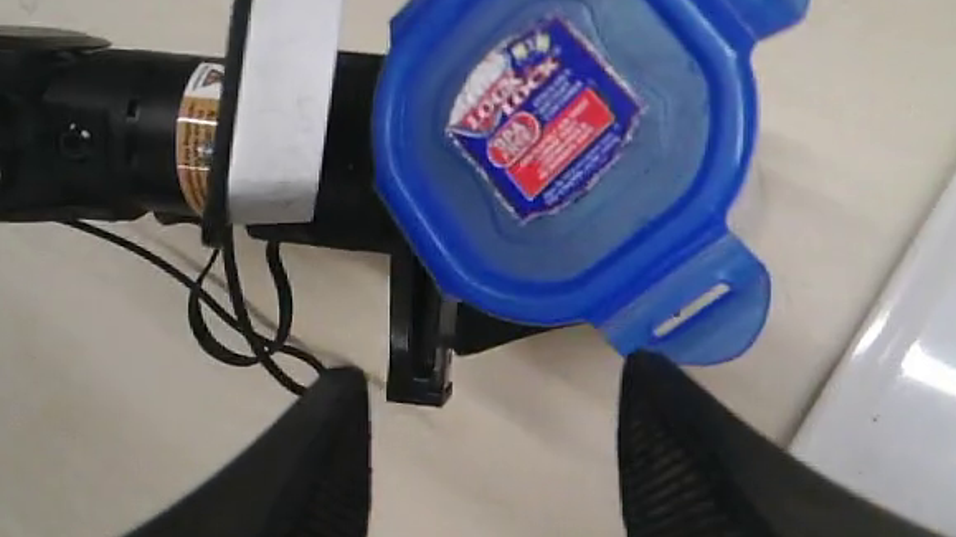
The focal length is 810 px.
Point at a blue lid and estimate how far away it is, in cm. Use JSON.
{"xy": [567, 98], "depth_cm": 18.8}
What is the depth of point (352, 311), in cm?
38.5
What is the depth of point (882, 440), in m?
0.310
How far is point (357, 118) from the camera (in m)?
0.232
